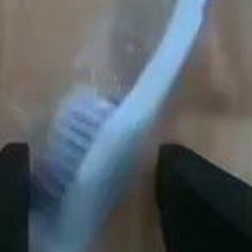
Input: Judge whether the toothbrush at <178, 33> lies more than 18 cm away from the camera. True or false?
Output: False.
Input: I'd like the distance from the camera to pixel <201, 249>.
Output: 8.7 cm.
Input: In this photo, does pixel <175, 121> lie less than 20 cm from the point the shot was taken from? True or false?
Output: True.
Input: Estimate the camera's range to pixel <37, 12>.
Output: 12.4 cm.
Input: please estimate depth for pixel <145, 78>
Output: 11.9 cm.
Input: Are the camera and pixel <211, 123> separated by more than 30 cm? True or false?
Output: False.
